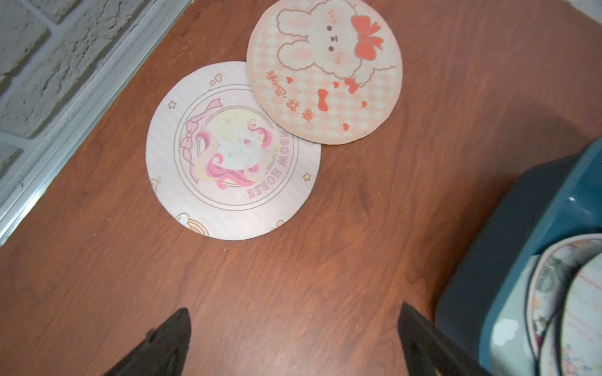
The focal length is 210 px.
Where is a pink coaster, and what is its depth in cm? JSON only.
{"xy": [324, 55], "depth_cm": 23.9}
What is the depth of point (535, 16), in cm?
27.3
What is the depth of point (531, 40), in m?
0.267
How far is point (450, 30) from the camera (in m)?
0.259
